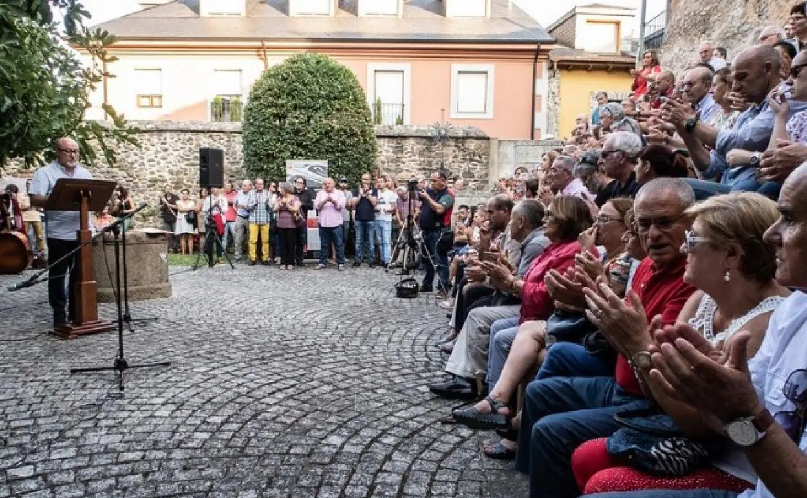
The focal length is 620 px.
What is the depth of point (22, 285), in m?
4.430
